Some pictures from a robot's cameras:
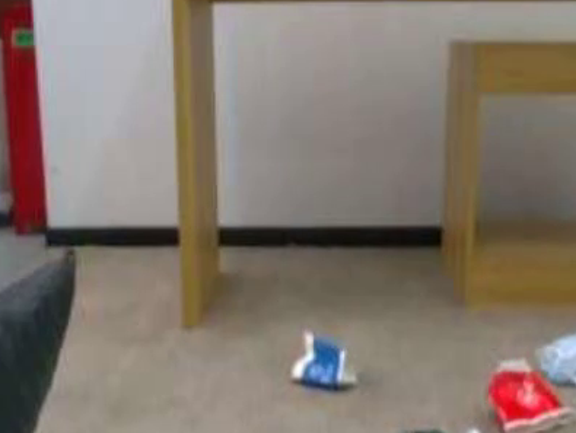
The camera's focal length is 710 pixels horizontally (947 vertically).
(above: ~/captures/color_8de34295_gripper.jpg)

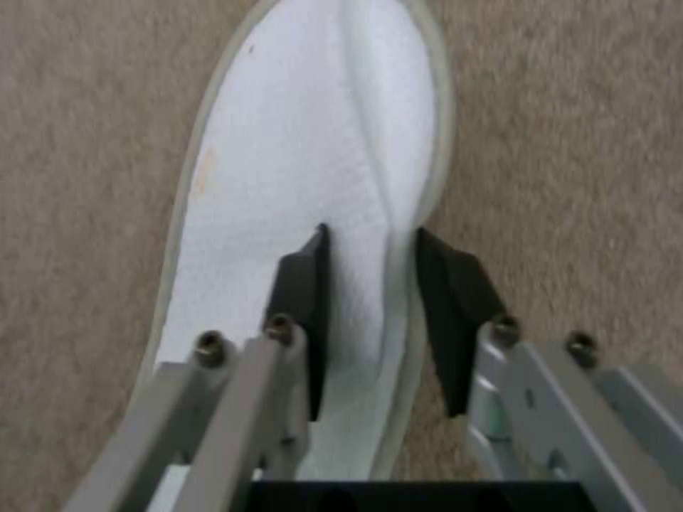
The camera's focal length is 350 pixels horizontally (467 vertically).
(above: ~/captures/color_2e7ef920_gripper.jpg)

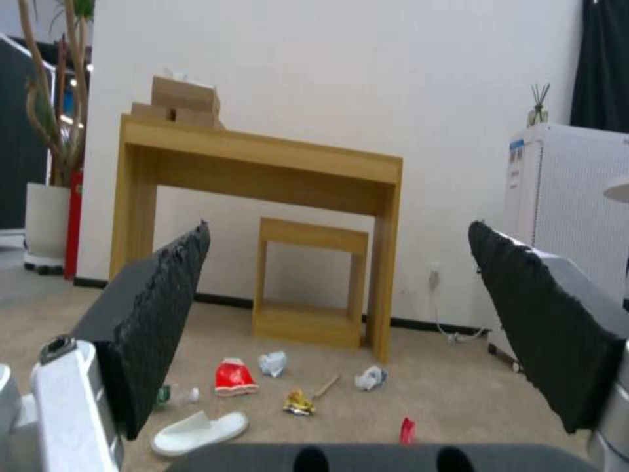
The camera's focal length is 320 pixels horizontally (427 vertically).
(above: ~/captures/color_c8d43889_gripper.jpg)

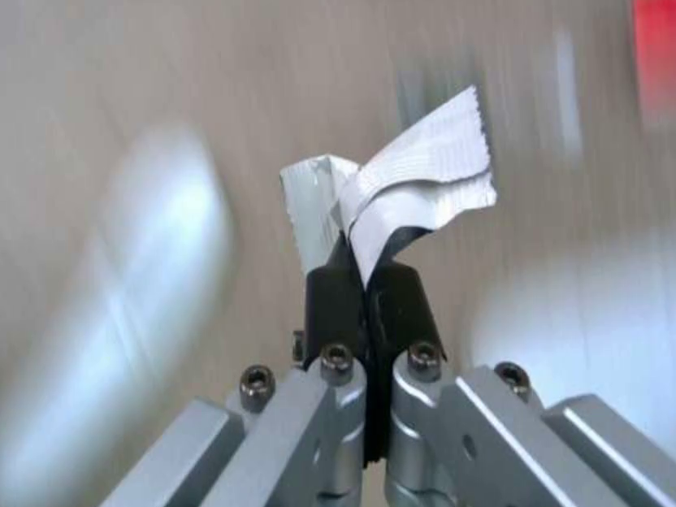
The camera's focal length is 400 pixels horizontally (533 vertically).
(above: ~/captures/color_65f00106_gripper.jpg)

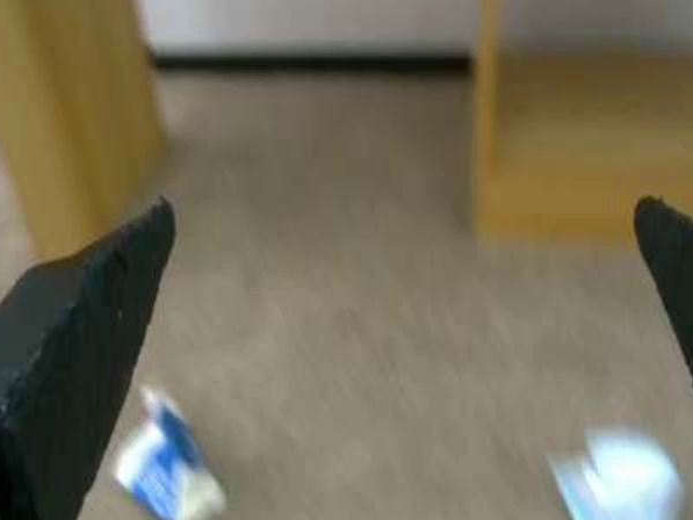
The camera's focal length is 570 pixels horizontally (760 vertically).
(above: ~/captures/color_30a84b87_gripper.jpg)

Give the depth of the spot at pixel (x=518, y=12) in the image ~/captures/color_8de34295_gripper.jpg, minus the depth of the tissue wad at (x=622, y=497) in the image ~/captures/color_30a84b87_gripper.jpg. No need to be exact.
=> 1.6 m.
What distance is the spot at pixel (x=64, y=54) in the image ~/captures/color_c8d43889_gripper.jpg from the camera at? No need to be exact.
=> 2.6 m.
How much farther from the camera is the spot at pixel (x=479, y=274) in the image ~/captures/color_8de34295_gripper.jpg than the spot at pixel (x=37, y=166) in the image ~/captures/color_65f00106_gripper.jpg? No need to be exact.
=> 1.4 m.
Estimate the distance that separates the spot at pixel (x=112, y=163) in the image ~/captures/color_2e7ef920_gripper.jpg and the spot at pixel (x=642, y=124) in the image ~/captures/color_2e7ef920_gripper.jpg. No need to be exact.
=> 0.2 m.
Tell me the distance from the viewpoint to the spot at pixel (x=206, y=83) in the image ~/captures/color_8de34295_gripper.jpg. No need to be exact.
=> 1.8 m.
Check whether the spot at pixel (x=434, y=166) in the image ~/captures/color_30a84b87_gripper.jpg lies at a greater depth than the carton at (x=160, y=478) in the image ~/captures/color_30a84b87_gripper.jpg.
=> Yes.
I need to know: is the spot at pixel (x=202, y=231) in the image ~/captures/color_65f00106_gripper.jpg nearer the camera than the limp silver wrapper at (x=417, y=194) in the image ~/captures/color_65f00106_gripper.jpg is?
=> No.
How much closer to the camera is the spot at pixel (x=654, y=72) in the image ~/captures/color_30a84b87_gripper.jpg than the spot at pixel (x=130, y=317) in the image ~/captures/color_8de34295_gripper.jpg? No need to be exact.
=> 0.7 m.
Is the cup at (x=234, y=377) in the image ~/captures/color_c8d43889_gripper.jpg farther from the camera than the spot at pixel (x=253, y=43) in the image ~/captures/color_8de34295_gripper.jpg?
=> No.
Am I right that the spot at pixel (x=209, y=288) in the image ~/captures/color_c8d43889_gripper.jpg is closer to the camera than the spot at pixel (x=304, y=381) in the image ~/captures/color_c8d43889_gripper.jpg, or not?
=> No.
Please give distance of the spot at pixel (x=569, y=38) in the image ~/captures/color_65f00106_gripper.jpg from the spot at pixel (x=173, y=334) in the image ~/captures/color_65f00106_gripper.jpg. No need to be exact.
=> 0.5 m.
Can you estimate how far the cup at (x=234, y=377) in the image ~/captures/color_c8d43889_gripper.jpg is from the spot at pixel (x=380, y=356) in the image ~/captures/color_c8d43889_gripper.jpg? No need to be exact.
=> 0.7 m.
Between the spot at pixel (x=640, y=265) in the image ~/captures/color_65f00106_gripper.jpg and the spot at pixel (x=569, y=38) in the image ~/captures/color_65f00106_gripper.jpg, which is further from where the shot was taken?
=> The spot at pixel (x=569, y=38) in the image ~/captures/color_65f00106_gripper.jpg.
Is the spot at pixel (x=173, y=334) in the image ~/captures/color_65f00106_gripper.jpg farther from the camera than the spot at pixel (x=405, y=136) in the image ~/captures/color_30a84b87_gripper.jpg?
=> No.
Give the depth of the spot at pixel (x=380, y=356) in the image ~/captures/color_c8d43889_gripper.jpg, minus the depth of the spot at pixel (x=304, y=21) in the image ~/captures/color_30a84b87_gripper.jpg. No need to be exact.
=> 0.3 m.
